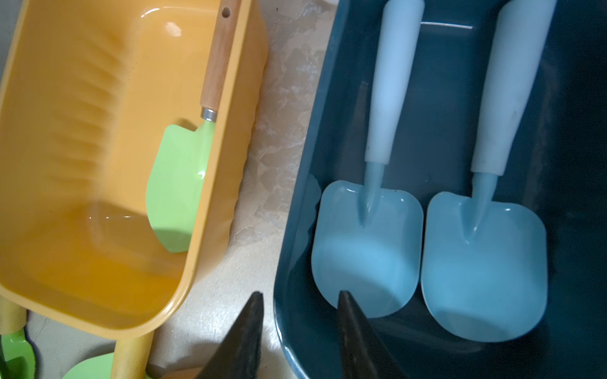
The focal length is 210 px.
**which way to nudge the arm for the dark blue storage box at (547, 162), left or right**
right

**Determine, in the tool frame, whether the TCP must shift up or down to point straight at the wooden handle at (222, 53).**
up

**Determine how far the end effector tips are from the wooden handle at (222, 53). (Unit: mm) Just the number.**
169

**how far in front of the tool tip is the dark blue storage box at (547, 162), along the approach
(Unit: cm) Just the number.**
7.4

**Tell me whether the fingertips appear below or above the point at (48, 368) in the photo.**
above

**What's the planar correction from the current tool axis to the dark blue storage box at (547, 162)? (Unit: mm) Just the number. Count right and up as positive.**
(166, 38)

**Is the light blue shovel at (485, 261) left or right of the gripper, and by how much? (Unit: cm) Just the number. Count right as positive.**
11.7

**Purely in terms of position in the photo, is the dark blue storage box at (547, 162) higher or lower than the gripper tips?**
higher

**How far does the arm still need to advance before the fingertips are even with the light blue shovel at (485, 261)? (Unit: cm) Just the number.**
4.0

